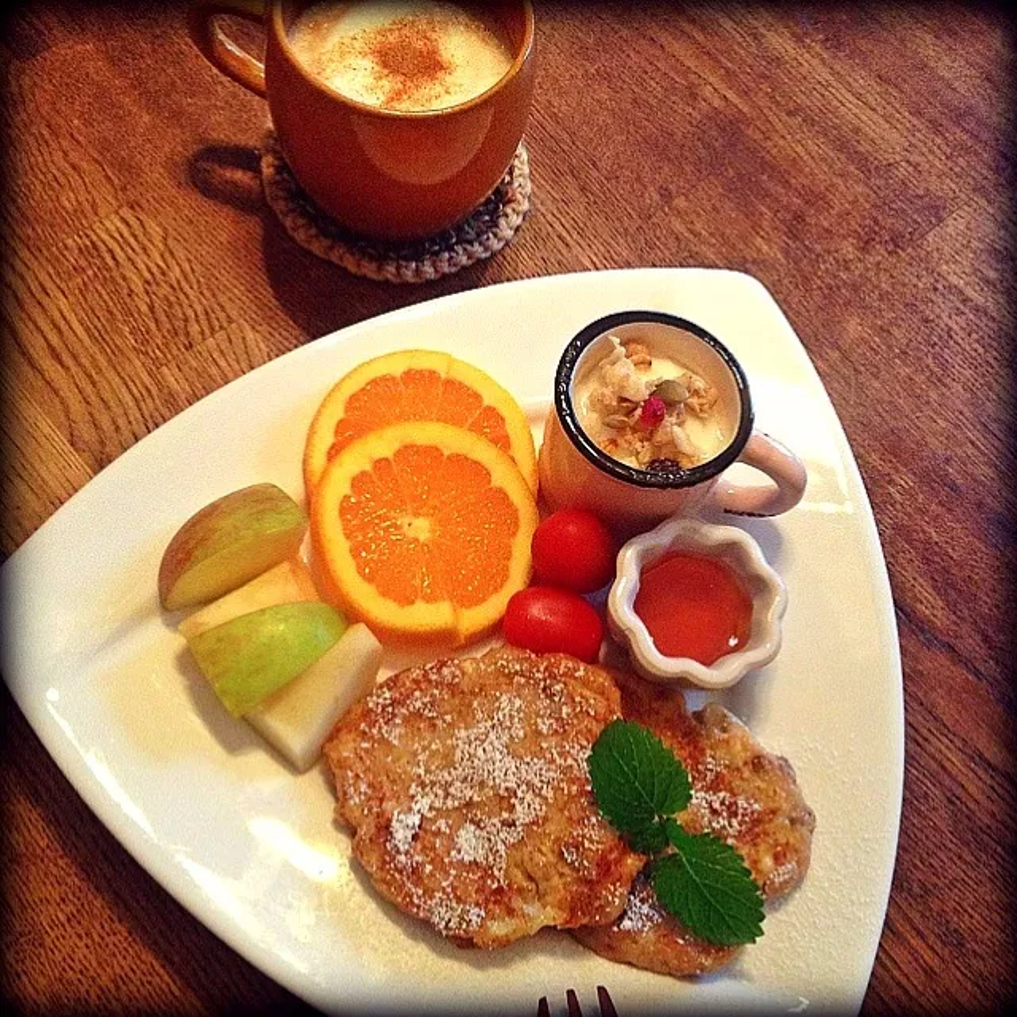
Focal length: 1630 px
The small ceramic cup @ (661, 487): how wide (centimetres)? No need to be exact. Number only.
7
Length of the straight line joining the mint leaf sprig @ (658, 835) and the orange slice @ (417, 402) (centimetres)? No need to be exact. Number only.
16
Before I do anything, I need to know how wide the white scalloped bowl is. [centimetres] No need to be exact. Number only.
5
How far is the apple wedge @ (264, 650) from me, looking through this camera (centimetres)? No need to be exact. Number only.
50
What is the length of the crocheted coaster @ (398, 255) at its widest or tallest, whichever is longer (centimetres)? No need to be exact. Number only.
9
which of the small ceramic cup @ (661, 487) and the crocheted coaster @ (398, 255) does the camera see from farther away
crocheted coaster
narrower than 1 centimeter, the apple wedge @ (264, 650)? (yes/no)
No
